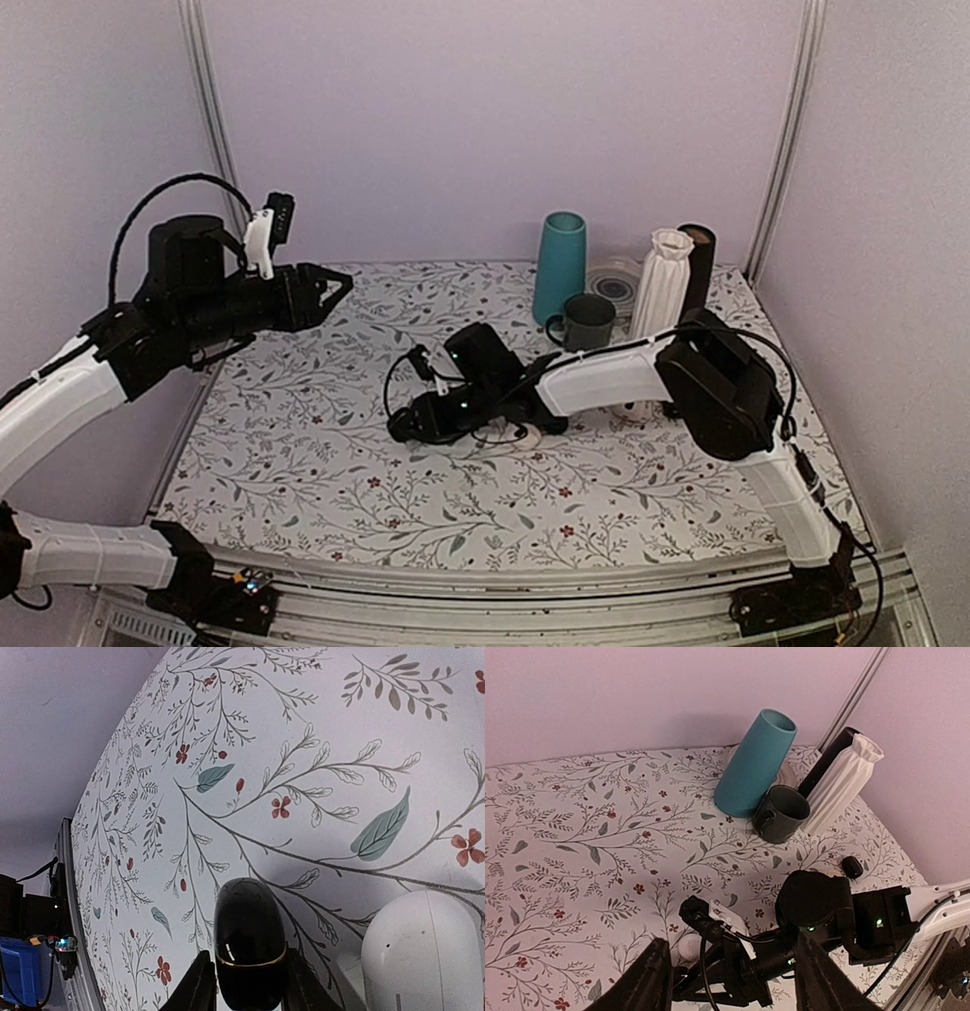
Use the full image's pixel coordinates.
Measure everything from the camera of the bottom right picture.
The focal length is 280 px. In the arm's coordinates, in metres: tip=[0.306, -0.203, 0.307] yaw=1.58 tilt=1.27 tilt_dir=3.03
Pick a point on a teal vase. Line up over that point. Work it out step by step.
Teal vase: at (755, 763)
Going straight down, the gripper lands at: (649, 1006)
Error right in the image ~ 0.098 m
Error up in the image ~ 0.368 m
Image right, in the arm's axes = (cos(yaw), sin(yaw)) = (cos(1.58), sin(1.58)) = (-0.009, 1.000)
Image up, in the arm's axes = (-sin(yaw), cos(yaw)) = (-1.000, -0.009)
Move = error right * image right + error up * image up = 0.098 * (-0.009, 1.000) + 0.368 * (-1.000, -0.009) = (-0.369, 0.095) m
New position = tip + move = (0.306, -0.203) + (-0.369, 0.095) = (-0.063, -0.108) m
Length of the move = sqrt((-0.369)**2 + 0.095**2) = 0.381 m
Lined up to begin with (within 0.02 m)? 0.381 >= 0.02, so no
